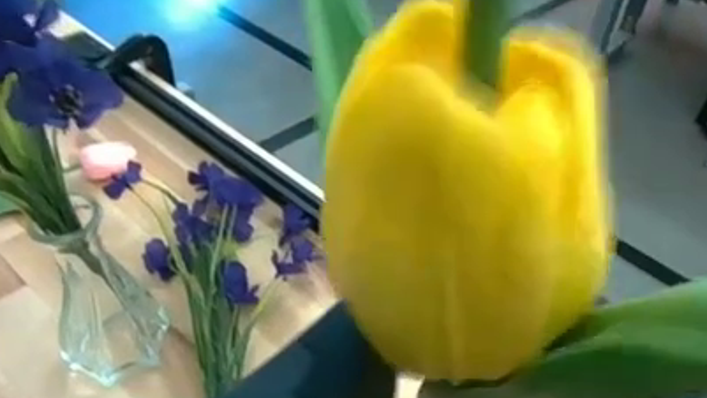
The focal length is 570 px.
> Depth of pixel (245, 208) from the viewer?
47.8 cm.
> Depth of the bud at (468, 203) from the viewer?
6.2 cm.
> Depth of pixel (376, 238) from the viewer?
6.9 cm.
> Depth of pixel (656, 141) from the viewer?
194.9 cm.
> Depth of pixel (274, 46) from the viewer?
230.9 cm.
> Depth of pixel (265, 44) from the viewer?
231.4 cm.
